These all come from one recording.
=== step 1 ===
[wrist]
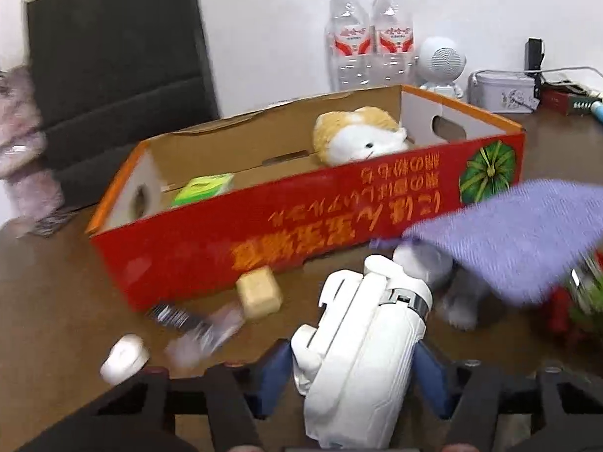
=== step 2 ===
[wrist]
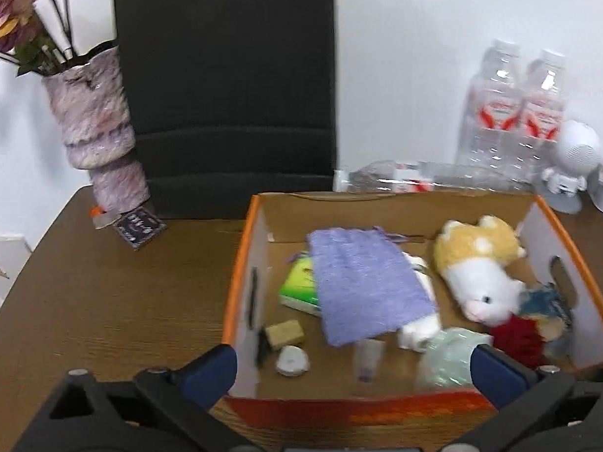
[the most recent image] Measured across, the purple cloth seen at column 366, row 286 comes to 9.2 cm.
